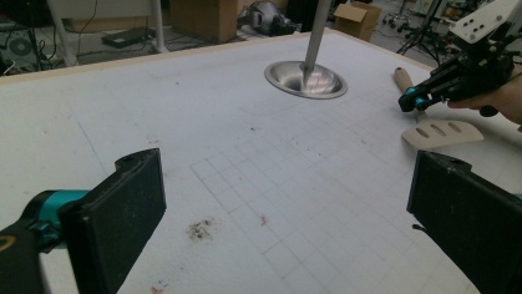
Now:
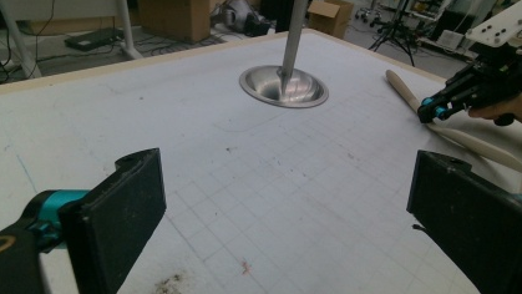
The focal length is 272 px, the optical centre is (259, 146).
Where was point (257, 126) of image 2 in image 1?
[279, 112]
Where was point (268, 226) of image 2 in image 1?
[285, 191]
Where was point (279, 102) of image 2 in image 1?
[300, 93]
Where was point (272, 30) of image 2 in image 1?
[297, 32]
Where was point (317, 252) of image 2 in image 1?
[326, 215]
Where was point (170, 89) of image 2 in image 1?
[202, 77]
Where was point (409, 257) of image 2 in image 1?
[410, 226]
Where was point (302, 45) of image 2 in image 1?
[324, 43]
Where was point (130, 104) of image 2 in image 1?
[167, 87]
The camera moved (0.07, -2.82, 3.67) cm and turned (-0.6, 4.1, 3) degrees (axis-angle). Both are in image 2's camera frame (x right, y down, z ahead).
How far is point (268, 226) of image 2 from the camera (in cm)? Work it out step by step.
Match in image 1: (285, 191)
Lens distortion: small
Corrected for the turn = (285, 191) rotated by (0.6, -4.1, -3) degrees = (268, 187)
Disparity in y = 187 - 226 = -39 px
Pixels from centre = 187 - 146 = 41 px
Depth = (focal length · move down - pixels from centre · move ahead) / disparity = (272 · (-2.82) - 41 · 3.67) / (-39) = (-767.04 - 150.47) / (-39) = -917.51 / (-39) = 23.5 cm
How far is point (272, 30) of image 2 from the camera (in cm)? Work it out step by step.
Match in image 1: (297, 32)
Lens distortion: small
Corrected for the turn = (297, 32) rotated by (0.6, -4.1, -3) degrees = (271, 28)
Disparity in y = 28 - 30 = -2 px, too small to triangulate
Depth ≈ 242.8 cm
